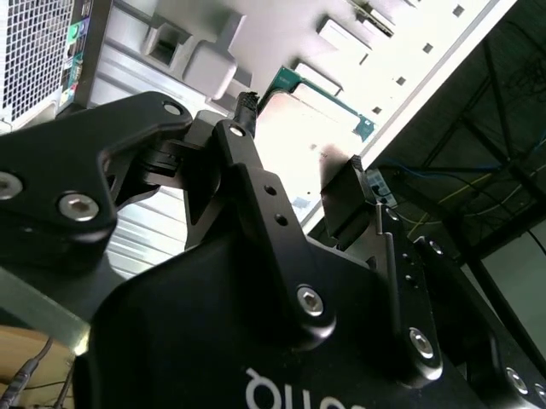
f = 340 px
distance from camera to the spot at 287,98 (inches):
5.2
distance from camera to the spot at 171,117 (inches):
4.1
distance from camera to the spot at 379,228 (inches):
4.6
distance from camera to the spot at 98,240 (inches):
2.4
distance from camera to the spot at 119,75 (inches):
14.4
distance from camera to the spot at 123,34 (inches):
13.4
